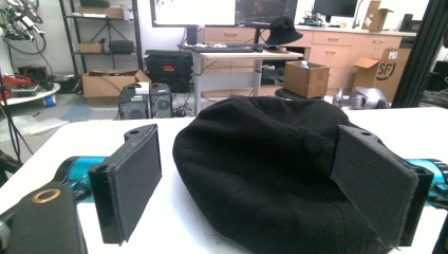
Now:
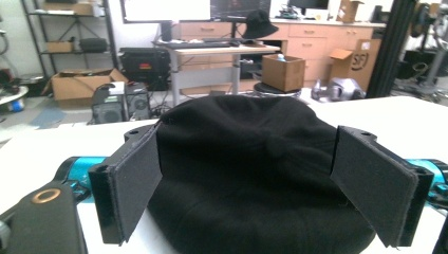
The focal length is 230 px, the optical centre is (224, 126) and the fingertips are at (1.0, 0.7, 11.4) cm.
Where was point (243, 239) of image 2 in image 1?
[285, 223]
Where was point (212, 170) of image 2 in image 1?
[251, 163]
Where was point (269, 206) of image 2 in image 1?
[306, 198]
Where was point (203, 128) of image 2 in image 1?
[244, 124]
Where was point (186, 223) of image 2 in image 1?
[230, 207]
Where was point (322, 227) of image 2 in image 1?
[357, 218]
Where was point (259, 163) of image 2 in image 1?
[296, 158]
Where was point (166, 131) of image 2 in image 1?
[206, 126]
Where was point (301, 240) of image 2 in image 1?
[339, 228]
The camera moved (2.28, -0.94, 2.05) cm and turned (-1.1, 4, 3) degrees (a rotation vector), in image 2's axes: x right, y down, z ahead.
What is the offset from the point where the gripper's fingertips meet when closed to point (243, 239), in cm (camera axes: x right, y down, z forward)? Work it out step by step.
Match in image 1: (285, 223)
Lens distortion: small
Corrected for the turn = (285, 223) rotated by (1.1, -4, -3) degrees = (272, 213)
Disparity in x = 272 - 243 = 29 px
Pixels from centre = 272 - 224 = 48 px
Depth = (focal length × move right - pixels from centre × move ahead) / disparity = (230 × 2.28 - 48 × 2.05) / 29 = (524.4 - 98.4) / 29 = 426 / 29 = 14.7 cm
Right of the camera = (x - centre x) × depth / focal length = (243 - 224) × 14.7 / 230 = 1.2 cm
Down from the camera = (y - centre y) × depth / focal length = (239 - 126) × 14.7 / 230 = 7.2 cm
From the fingertips = (right, down, depth) - fingertips = (1.2, 7.2, 14.7) - (1.0, 0.7, 11.4) = (0.2, 6.5, 3.3) cm
Would the fingertips close on that exact spot? no
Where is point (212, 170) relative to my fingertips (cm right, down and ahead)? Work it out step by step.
Match in image 1: (251, 163)
Lens distortion: small
Corrected for the turn = (251, 163) rotated by (1.1, -4, -3) degrees = (237, 157)
Disparity in x = 237 - 212 = 25 px
Pixels from centre = 237 - 224 = 13 px
Depth = (focal length × move right - pixels from centre × move ahead) / disparity = (230 × 2.28 - 13 × 2.05) / 25 = (524.4 - 26.65) / 25 = 497.75 / 25 = 19.9 cm
Right of the camera = (x - centre x) × depth / focal length = (212 - 224) × 19.9 / 230 = -1.0 cm
Down from the camera = (y - centre y) × depth / focal length = (170 - 126) × 19.9 / 230 = 3.8 cm
From the fingertips = (right, down, depth) - fingertips = (-1.0, 3.8, 19.9) - (1.0, 0.7, 11.4) = (-2.0, 3.1, 8.5) cm
Would the fingertips close on that exact spot? no
